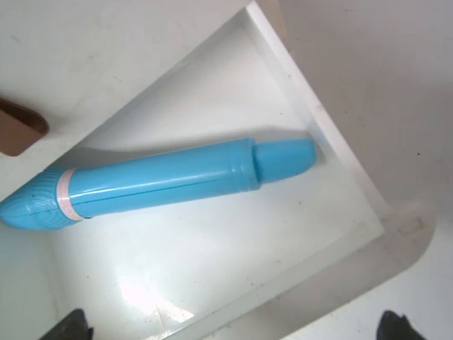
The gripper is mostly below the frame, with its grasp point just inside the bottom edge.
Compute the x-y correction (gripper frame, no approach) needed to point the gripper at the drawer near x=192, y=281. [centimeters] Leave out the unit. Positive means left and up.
[2.6, -7.0]
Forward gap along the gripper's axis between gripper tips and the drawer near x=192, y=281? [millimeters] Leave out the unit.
82
